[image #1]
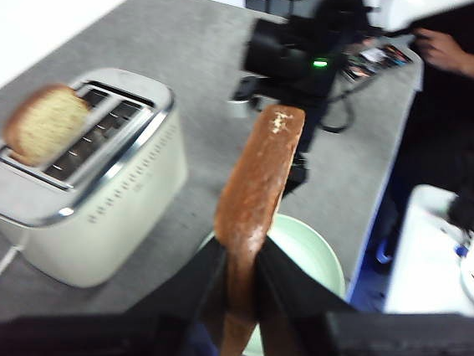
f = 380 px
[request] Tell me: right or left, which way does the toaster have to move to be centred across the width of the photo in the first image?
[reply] Right.
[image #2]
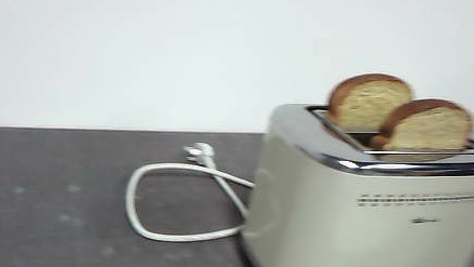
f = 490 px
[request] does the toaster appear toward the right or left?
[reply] Right.
